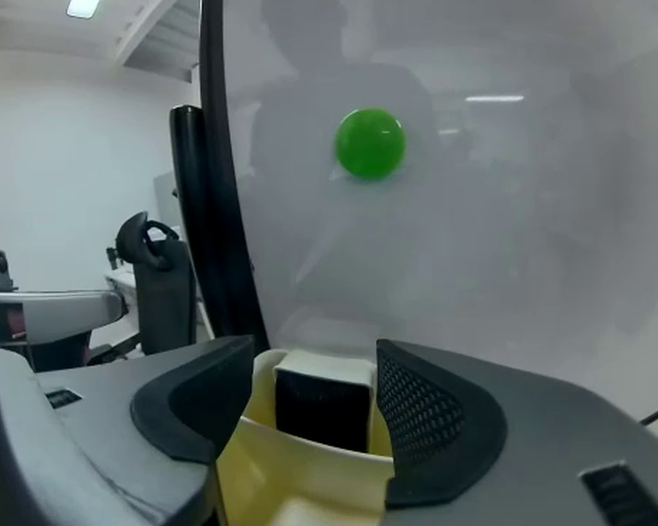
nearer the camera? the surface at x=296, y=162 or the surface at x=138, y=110 The surface at x=296, y=162
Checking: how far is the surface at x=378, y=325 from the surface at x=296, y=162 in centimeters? 9.4 cm
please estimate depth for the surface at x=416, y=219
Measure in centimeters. 9.0 cm
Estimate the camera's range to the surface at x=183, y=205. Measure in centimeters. 11.3 cm
